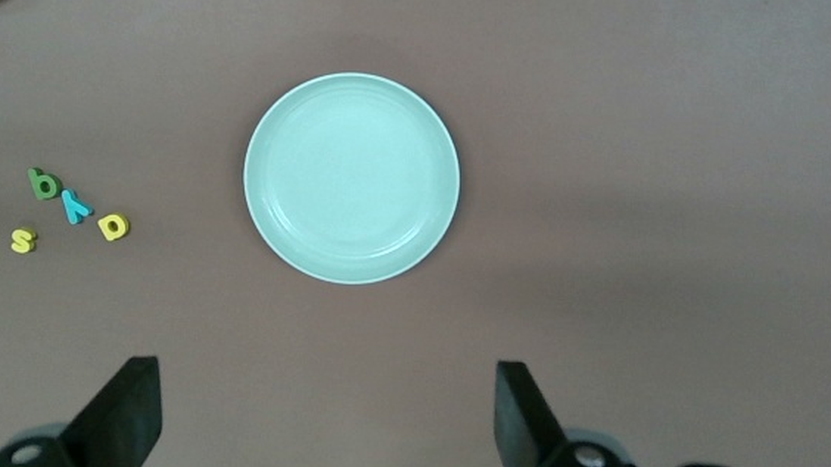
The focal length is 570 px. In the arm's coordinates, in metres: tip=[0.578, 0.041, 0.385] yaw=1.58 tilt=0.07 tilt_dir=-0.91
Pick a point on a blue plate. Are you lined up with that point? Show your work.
Blue plate: at (352, 162)
Going straight down, the gripper lands at: (378, 164)
Gap right in the picture ≈ -0.024 m
Gap up in the picture ≈ 0.002 m
Picture right, in the arm's axes = (cos(yaw), sin(yaw)) = (cos(1.58), sin(1.58)) = (-0.009, 1.000)
Picture up, in the arm's axes = (-sin(yaw), cos(yaw)) = (-1.000, -0.009)
Move = gap right * picture right + gap up * picture up = -0.024 * (-0.009, 1.000) + 0.002 * (-1.000, -0.009) = (-0.002, -0.024) m
Target = tip + move = (0.578, 0.041) + (-0.002, -0.024) = (0.576, 0.017) m
Distance to move = sqrt((-0.002)^2 + (-0.024)^2) = 0.024 m
Lined up (within 0.02 m)? 0.024 >= 0.02, so no
